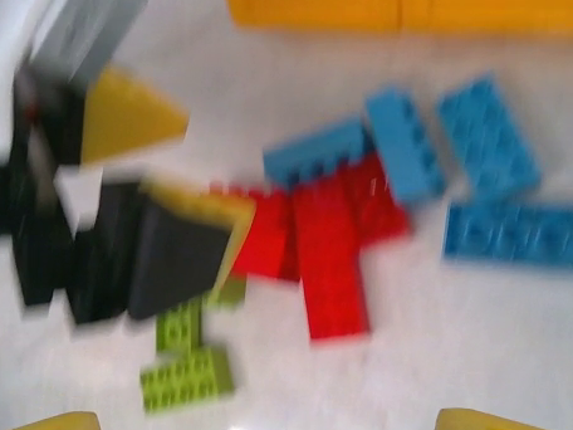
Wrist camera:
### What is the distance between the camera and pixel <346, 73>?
Estimated at 33.1 centimeters.

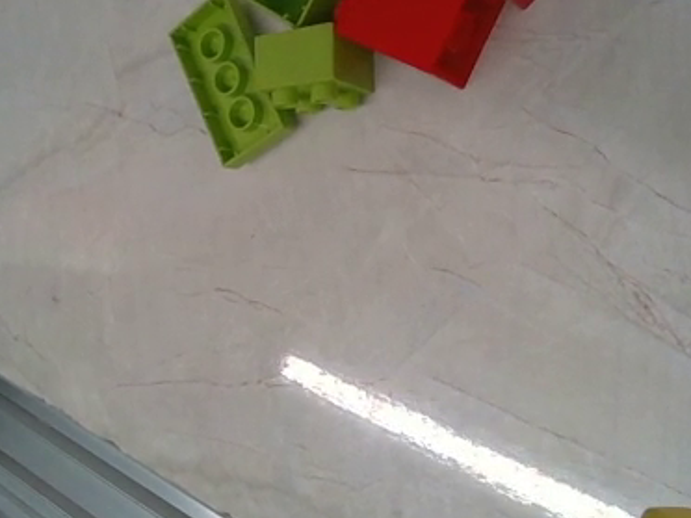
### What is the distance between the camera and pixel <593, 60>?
Estimated at 23.4 centimeters.

